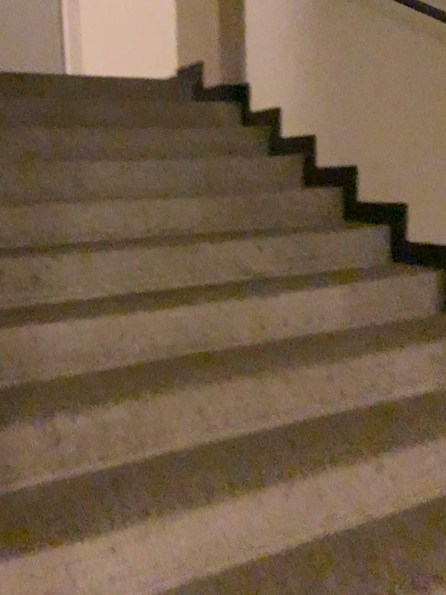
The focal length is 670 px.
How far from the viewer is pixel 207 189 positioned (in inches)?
116

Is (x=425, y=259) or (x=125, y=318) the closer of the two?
(x=125, y=318)

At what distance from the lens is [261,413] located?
6.20ft

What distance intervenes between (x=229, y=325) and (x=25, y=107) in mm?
1747

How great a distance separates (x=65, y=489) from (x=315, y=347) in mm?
975

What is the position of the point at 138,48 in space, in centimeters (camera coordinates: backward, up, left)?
(-465, 177, 60)

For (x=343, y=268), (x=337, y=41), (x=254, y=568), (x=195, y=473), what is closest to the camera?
(x=254, y=568)

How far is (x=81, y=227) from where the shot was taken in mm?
2504

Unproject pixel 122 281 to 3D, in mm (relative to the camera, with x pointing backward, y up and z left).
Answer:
(-2266, 55, 339)

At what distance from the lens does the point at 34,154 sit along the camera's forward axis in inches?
112

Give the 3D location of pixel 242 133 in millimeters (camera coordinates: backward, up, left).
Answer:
(-3559, 879, -105)

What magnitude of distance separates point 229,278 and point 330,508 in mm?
958

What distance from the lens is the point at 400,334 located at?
2352 mm

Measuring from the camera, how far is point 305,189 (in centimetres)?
305

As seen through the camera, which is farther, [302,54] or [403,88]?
[302,54]

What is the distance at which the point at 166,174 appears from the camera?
300 centimetres

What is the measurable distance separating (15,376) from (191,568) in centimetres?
69

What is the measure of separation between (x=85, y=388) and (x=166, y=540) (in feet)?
1.64

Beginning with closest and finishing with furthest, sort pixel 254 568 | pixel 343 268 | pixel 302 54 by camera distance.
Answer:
1. pixel 254 568
2. pixel 343 268
3. pixel 302 54

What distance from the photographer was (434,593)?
60.4 inches

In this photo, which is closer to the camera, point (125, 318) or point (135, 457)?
point (135, 457)

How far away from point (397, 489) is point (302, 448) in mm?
257

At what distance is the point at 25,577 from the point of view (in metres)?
1.35
